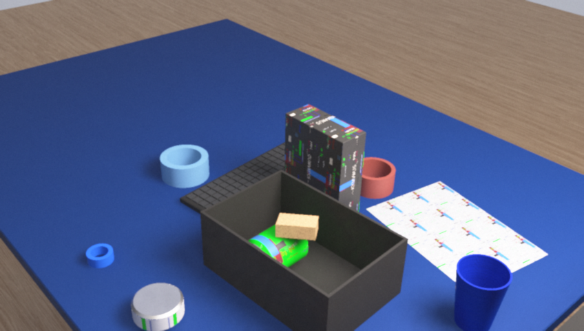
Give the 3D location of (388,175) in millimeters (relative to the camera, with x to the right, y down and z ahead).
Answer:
(207, 21, 1365)

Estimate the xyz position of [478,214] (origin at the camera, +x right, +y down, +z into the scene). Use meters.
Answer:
(0.388, 0.103, 1.331)

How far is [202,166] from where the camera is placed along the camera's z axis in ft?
4.570

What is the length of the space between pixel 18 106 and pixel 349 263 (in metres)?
1.044

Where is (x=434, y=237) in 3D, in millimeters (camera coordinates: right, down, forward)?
(281, 142, 1263)

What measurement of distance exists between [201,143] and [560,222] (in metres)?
0.830

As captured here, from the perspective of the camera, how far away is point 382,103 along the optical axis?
5.820 feet

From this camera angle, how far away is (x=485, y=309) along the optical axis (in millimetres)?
1008

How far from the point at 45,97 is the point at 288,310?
1077 millimetres

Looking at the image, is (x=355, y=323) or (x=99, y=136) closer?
(x=355, y=323)

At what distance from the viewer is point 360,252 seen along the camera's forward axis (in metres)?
1.156

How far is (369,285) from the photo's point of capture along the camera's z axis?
40.31 inches

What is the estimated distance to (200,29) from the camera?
7.368 ft

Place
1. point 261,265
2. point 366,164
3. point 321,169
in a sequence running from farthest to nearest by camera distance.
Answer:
point 366,164
point 321,169
point 261,265

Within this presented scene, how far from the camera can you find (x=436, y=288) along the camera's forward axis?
1138 mm

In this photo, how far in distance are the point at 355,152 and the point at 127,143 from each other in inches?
24.46

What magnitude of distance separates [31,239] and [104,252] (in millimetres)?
156

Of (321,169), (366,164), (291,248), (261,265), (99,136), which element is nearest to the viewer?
(261,265)

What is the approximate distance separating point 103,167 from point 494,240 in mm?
864

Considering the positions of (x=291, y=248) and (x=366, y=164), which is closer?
(x=291, y=248)

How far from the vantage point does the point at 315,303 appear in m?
0.970

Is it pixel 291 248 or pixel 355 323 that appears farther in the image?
pixel 291 248

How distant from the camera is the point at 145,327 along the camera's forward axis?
1029mm
